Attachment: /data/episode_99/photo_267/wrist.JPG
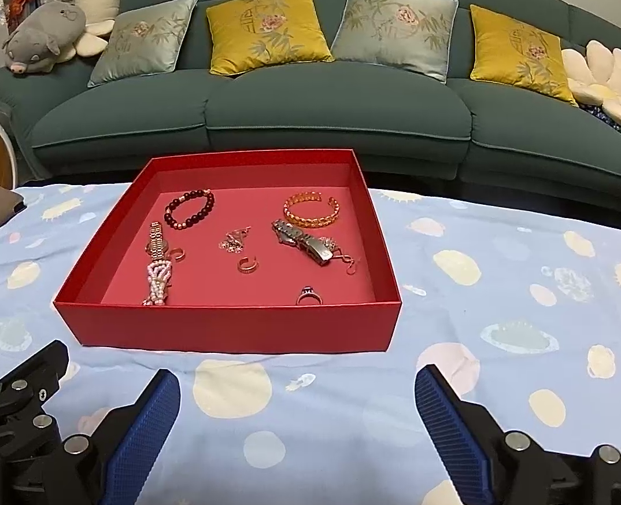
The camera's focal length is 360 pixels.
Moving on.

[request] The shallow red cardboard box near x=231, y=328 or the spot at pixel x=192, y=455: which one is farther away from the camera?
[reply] The shallow red cardboard box near x=231, y=328
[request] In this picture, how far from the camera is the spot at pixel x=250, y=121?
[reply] ~857mm
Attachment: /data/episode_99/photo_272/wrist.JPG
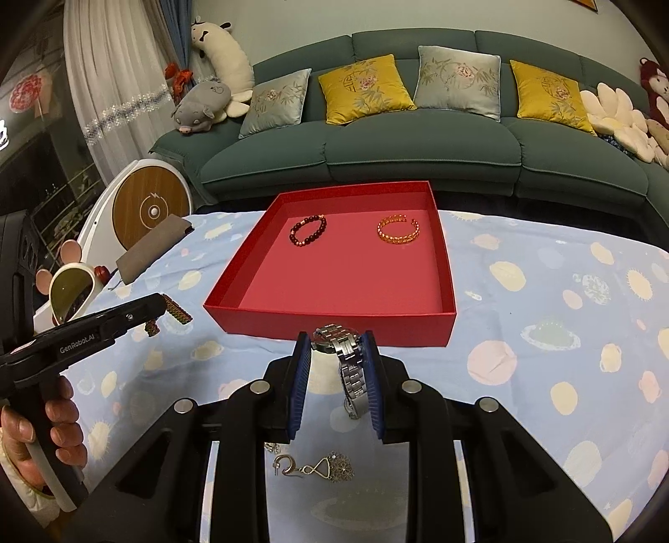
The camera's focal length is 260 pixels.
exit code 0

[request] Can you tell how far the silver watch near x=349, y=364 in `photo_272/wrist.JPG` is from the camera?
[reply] ~121mm
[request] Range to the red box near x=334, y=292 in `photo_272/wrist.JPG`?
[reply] ~286mm
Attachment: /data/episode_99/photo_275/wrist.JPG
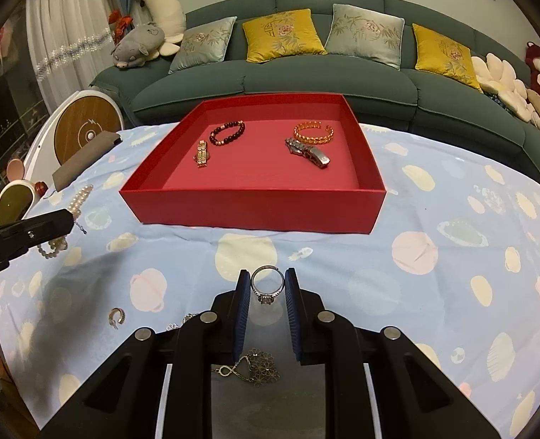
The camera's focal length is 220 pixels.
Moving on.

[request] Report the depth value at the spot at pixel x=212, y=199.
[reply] ~168mm
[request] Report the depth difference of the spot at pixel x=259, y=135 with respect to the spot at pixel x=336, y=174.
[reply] ~76mm
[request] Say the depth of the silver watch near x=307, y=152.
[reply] ~251mm
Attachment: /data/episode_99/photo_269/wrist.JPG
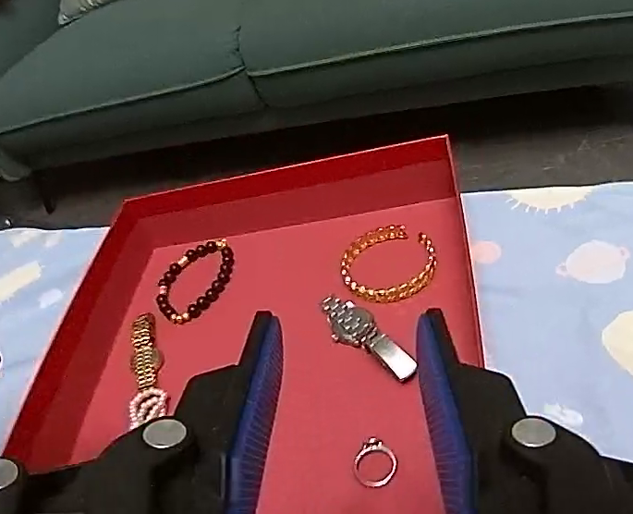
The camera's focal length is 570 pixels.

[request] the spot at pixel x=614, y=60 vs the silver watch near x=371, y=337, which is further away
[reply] The spot at pixel x=614, y=60
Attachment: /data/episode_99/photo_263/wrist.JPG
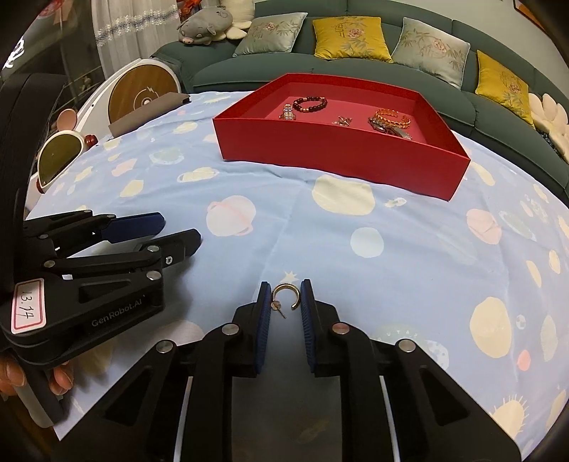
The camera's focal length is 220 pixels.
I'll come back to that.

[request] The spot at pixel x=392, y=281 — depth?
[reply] ~124mm
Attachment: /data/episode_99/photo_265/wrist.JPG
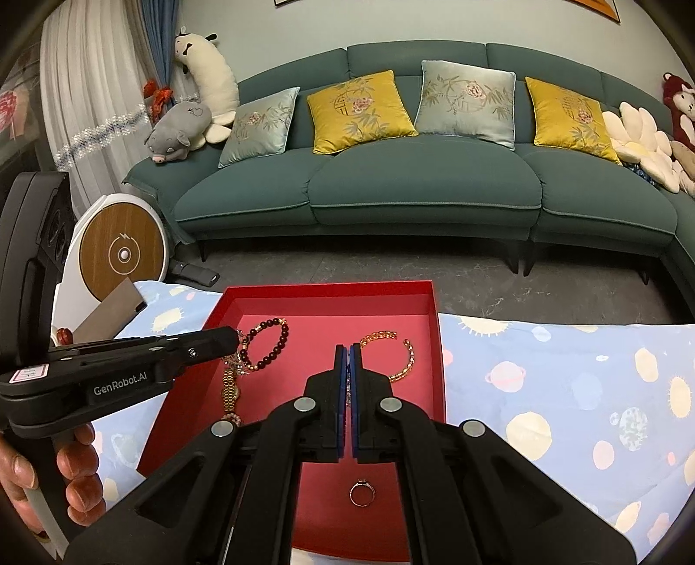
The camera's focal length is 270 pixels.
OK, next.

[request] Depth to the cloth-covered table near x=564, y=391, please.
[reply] ~172mm
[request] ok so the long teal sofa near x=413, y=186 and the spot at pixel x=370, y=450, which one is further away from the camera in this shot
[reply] The long teal sofa near x=413, y=186
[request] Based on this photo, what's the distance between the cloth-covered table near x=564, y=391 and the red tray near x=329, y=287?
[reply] ~262mm
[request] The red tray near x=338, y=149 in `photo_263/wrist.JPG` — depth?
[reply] ~170mm
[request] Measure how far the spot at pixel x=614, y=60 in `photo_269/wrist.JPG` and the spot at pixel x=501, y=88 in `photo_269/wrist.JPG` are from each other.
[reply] ~186mm
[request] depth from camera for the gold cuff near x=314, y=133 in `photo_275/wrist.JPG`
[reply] ~298mm
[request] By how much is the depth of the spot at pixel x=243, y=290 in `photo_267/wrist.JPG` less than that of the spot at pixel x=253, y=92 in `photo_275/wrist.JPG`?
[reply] 486mm
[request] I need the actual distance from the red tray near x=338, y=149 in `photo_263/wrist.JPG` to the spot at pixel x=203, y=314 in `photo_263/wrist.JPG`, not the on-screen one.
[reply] ~159mm
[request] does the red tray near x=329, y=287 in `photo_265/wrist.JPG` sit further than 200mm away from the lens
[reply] Yes
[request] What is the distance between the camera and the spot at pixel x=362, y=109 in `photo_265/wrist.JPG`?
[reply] ~908mm
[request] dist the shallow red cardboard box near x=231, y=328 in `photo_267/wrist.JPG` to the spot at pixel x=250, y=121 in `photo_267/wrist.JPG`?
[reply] ~754mm
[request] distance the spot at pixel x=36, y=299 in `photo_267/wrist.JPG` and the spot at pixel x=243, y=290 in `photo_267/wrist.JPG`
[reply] ~211mm
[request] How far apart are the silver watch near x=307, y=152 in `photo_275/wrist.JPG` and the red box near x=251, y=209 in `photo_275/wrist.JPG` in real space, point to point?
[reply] ~123mm
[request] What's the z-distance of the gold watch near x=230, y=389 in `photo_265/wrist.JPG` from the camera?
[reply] ~239mm
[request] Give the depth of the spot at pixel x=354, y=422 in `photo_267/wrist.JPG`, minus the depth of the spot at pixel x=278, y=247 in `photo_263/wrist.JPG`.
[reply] 50mm
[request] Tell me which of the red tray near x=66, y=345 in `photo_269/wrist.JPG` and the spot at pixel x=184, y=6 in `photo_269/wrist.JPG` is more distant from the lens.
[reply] The spot at pixel x=184, y=6 in `photo_269/wrist.JPG`
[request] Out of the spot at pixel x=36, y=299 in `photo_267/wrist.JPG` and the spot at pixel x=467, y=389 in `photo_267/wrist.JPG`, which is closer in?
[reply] The spot at pixel x=467, y=389 in `photo_267/wrist.JPG`
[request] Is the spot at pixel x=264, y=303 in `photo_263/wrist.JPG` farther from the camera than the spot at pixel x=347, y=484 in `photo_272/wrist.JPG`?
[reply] No
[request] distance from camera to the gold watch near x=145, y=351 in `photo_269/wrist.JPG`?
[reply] ~340mm
